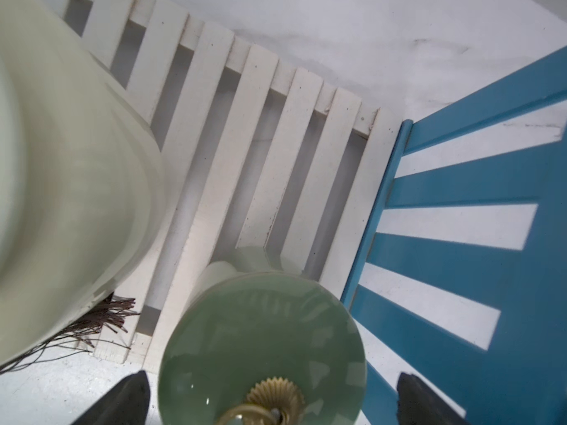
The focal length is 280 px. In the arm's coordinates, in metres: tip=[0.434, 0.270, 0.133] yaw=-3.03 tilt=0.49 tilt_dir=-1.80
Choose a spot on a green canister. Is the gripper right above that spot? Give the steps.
Green canister: pixel (259, 327)
Going straight down, the gripper lands at: (274, 391)
Gap right in the image ≈ -0.006 m
Gap up in the image ≈ 0.021 m
Image right, in the arm's axes = (cos(yaw), sin(yaw)) = (cos(-3.03), sin(-3.03)) = (-0.994, -0.111)
Image up, in the arm's axes = (-sin(yaw), cos(yaw)) = (0.111, -0.994)
Move = gap right × image right + gap up × image up = -0.006 × (-0.994, -0.111) + 0.021 × (0.111, -0.994) = (0.008, -0.020) m
New position = tip + move = (0.434, 0.270) + (0.008, -0.020) = (0.442, 0.250) m
Length of the move = √(0.008² + (-0.020)²) = 0.022 m
Lined up (within 0.02 m)? 0.022 ≥ 0.02, so no
